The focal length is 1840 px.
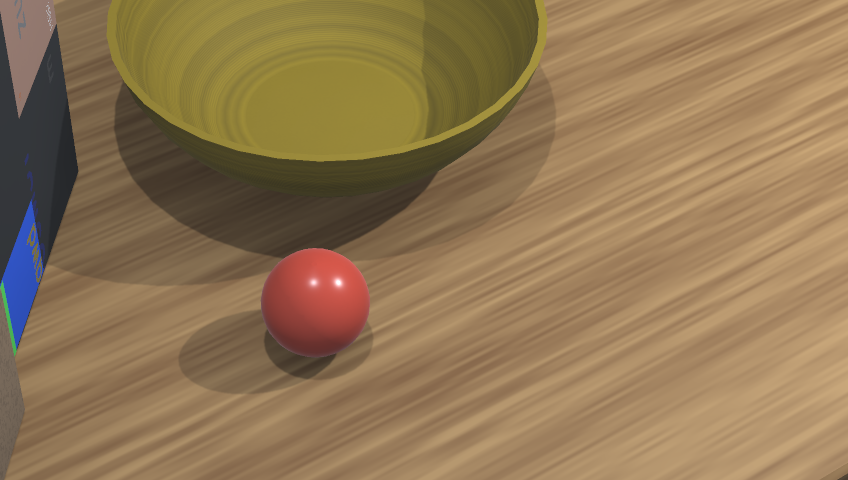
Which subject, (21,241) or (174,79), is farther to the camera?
(174,79)

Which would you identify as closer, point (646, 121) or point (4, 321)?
point (4, 321)

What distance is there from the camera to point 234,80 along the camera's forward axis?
0.675 m

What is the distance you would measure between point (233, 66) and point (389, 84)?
58 millimetres

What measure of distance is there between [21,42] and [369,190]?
0.122 metres

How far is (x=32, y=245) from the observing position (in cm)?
59.1

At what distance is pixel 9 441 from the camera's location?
1.800 ft

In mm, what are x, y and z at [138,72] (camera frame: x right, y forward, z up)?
(-98, 635, 58)

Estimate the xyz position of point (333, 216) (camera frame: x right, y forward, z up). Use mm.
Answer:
(-31, 631, 8)

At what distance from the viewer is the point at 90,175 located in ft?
2.112

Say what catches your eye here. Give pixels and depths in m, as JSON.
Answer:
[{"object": "ball", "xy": [315, 302], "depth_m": 0.560}]

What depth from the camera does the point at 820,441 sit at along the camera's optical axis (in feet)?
1.847

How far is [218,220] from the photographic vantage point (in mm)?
629

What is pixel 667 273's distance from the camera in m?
0.614

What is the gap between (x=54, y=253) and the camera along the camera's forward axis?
2.019 ft

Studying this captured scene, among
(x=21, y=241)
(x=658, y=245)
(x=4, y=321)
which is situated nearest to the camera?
(x=4, y=321)

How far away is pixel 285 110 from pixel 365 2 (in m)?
0.059

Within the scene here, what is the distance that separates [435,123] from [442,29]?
0.140 ft
